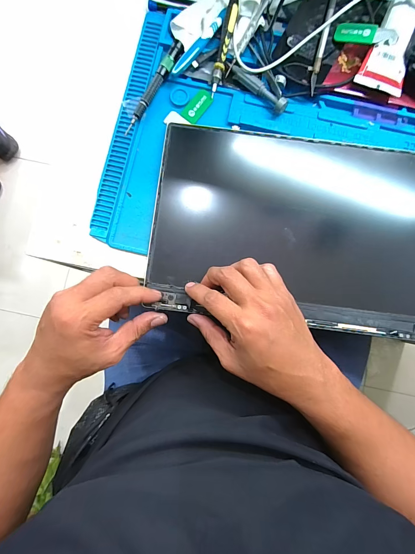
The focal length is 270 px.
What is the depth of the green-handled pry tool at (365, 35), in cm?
32.7
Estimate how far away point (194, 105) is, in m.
0.341
